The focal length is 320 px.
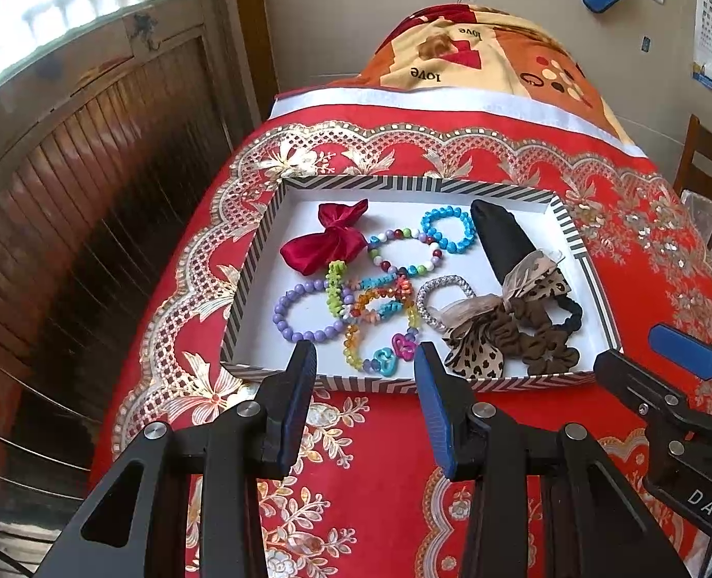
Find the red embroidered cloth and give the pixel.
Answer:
(368, 480)

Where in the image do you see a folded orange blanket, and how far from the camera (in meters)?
(481, 53), 0.438 meters

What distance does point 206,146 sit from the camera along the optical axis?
0.55m

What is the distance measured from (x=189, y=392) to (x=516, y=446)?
0.845ft

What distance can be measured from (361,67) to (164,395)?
2.610 feet

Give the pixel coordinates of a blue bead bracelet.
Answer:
[448, 230]

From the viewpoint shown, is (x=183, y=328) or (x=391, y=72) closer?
(x=183, y=328)

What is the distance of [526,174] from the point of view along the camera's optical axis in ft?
1.25

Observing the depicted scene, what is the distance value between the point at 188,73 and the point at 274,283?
18.45 inches

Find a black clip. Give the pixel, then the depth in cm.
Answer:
(502,243), 27.9 cm

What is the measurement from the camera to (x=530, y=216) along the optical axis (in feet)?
1.11

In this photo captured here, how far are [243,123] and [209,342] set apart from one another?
0.62 metres

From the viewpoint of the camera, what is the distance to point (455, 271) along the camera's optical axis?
11.67 inches

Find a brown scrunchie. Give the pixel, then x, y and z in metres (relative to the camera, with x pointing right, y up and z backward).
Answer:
[548, 346], at (0.155, -0.048, -0.220)

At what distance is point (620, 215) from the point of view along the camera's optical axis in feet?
1.12

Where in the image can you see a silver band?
(440, 300)

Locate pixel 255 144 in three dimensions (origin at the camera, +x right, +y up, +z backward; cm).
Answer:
(-15.5, 22.0, -43.5)

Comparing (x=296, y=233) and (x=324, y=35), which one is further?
(x=324, y=35)

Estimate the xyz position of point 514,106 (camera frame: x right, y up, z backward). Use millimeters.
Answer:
(251, 288, -397)

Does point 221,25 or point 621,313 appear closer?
point 621,313

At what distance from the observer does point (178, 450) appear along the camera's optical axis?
0.220ft

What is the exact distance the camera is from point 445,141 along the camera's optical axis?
0.39 m

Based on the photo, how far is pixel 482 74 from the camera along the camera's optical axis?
1.371 ft
